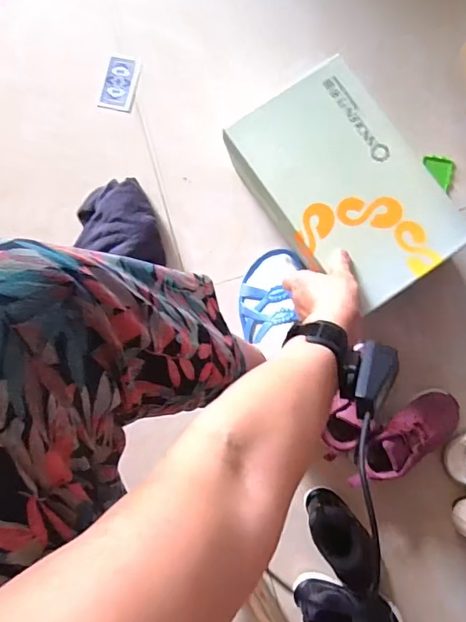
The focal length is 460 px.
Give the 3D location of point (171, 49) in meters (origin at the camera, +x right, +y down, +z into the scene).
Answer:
(-0.099, -0.423, 0.748)

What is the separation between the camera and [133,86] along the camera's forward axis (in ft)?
2.46

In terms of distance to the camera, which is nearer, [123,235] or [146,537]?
[146,537]

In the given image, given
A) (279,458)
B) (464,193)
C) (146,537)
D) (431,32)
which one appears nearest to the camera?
(146,537)

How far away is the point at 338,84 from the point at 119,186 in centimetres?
34.2

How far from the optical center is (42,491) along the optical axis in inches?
11.19

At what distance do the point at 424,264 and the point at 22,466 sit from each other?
48.6 cm

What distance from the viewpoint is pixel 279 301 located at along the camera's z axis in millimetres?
657

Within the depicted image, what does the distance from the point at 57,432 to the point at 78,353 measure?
5.0 cm

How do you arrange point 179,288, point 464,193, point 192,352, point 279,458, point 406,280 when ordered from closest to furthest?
point 279,458 < point 192,352 < point 179,288 < point 406,280 < point 464,193

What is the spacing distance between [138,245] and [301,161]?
0.890 feet

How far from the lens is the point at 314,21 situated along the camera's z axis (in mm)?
767

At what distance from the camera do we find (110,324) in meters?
0.32

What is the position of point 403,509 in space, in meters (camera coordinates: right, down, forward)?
(0.249, 0.289, 0.675)

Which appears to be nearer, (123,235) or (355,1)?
(123,235)

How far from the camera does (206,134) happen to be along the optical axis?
728 mm

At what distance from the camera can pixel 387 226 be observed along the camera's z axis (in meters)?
0.57

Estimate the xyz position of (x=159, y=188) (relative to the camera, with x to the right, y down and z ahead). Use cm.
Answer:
(-11.6, -19.4, 73.4)

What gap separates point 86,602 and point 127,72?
0.78 meters

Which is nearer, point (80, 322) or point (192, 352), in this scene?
point (80, 322)

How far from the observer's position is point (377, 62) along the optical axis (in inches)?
31.12

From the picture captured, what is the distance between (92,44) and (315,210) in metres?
0.48

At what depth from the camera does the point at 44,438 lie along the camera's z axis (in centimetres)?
28.1
